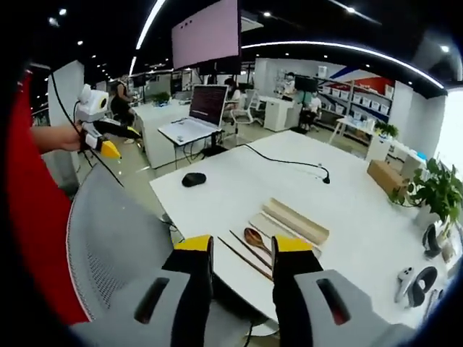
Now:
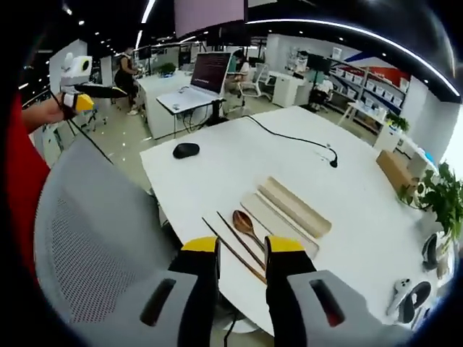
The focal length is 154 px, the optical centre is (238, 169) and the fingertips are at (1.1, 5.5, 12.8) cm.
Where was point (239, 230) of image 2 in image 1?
[250, 244]
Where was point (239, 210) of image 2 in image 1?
[249, 228]
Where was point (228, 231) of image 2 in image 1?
[241, 245]
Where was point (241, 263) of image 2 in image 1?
[255, 269]
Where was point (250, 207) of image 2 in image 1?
[258, 225]
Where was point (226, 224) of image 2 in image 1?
[239, 239]
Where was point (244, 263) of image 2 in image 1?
[257, 269]
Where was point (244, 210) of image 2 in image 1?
[253, 227]
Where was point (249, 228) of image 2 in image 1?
[259, 242]
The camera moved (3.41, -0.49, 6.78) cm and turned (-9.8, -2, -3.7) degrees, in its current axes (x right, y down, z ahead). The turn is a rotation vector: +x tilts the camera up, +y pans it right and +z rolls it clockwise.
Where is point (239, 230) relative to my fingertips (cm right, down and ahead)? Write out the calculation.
Match in image 1: (250, 244)
Lens distortion: too large to triangulate
Depth ≈ 33.6 cm
Right of the camera ≈ 0.1 cm
Down from the camera ≈ 14.1 cm
Offset = (right, down, depth) - fingertips = (0.1, 14.1, 33.6) - (1.1, 5.5, 12.8) = (-1.0, 8.6, 20.8) cm
Would the fingertips close on that exact spot? no
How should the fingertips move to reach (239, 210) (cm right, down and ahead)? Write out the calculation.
Match in image 1: (249, 228)
Lens distortion: small
Without the rotation = (249, 228) rotated by (9.8, 2, 3.7) degrees = (251, 200)
Disparity in x = 251 - 239 = 12 px
Pixels from centre = 251 - 238 = 13 px
Depth = (focal length × move right - pixels from centre × move ahead) / disparity = (154 × 3.41 - 13 × 6.78) / 12 = (525.14 - 88.14) / 12 = 437 / 12 = 36.4 cm
Right of the camera ≈ 0.1 cm
Down from the camera ≈ 10.1 cm
Offset = (right, down, depth) - fingertips = (0.1, 10.1, 36.4) - (1.1, 5.5, 12.8) = (-1.0, 4.6, 23.6) cm
Would the fingertips close on that exact spot? no
